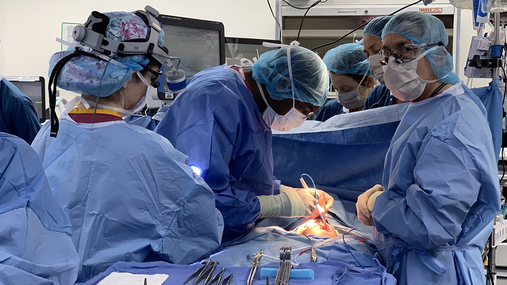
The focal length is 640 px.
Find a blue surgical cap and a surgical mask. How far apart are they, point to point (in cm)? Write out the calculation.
Blue surgical cap: pixel (94, 67), depth ≈ 154.3 cm
Surgical mask: pixel (405, 78), depth ≈ 172.9 cm
Gap across the image ≈ 79.9 cm
Depth gap = 172.9 − 154.3 = 18.6 cm
Total distance = √(gap across the image² + depth gap²) = √(79.9² + 18.6²) = 82.0 cm
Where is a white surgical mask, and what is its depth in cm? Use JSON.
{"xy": [293, 112], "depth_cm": 191.4}
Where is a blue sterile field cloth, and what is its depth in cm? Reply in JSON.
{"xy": [338, 152], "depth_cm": 210.0}
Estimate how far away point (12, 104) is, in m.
2.29
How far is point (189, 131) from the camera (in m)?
1.77
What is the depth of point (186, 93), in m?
1.85
